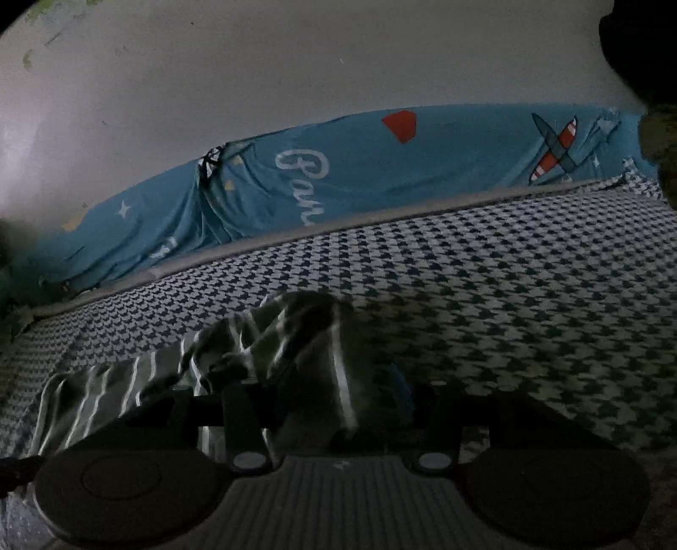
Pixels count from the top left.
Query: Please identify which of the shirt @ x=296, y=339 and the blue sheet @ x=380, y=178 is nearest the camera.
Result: shirt
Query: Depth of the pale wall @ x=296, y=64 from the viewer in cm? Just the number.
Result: 45.9
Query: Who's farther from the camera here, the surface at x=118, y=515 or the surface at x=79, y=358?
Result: surface at x=79, y=358
